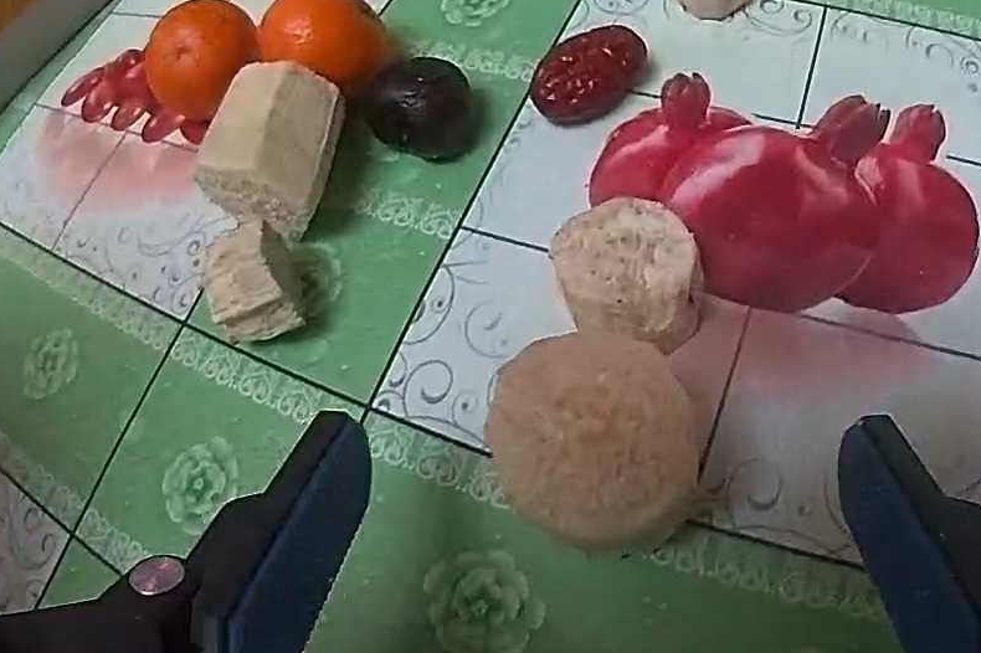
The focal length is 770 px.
Suppose the orange at pixel (205,39) is rotated so it points at the round tan chunk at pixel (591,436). Does it then point left or right in the camera's view?
Answer: right
To focus on the round tan chunk instead of the orange at pixel (205,39), should a photographer set the lens nearer or farther?
Answer: nearer
Cropping steadily from the left border, which object starts losing pixels first: the orange at pixel (205,39) or the round tan chunk?
Answer: the orange
Assuming the round tan chunk and the orange at pixel (205,39) were identical in real size, which would cover more pixels, the orange at pixel (205,39) or the round tan chunk?
Answer: the round tan chunk
